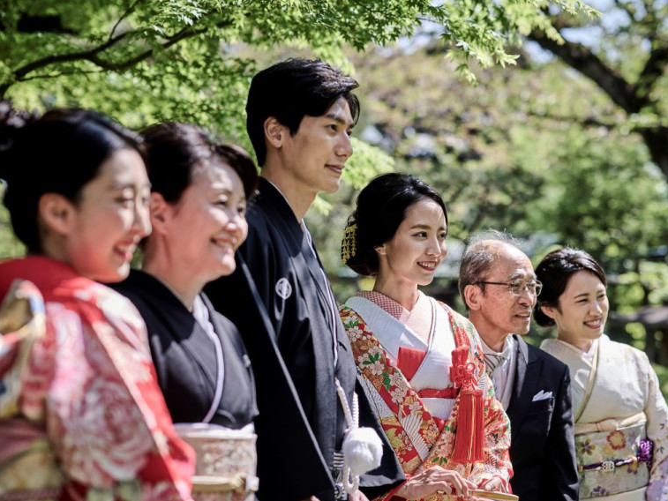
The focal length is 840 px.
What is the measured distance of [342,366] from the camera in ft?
10.1

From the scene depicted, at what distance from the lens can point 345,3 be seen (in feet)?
14.4

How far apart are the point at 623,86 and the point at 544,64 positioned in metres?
2.85

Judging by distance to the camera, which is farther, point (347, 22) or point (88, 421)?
point (347, 22)

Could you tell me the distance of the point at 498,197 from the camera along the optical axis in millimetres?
15537

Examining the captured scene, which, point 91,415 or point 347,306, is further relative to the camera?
point 347,306

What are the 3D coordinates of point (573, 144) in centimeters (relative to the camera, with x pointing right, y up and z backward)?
(462, 205, -1622)

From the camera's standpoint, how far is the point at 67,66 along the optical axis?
17.6 feet

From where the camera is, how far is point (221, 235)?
243 cm

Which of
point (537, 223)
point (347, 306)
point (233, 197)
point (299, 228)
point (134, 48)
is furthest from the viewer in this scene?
point (537, 223)

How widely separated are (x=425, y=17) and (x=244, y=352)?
294cm

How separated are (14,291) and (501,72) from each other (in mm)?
14388

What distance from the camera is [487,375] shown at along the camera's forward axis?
12.9ft

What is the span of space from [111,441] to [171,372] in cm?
41

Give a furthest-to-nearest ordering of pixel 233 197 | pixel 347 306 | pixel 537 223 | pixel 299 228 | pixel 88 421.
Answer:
pixel 537 223, pixel 347 306, pixel 299 228, pixel 233 197, pixel 88 421

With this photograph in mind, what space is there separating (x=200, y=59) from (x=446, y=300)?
1055 cm

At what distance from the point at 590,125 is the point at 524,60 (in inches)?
59.1

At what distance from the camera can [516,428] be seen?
4.19 m

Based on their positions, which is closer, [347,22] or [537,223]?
[347,22]

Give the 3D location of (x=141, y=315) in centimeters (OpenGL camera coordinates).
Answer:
(-53, -18, -230)

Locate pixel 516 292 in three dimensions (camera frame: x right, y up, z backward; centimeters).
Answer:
(93, -21, -429)

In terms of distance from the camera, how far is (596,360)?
4.71 m

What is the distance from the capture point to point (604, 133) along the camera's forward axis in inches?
656
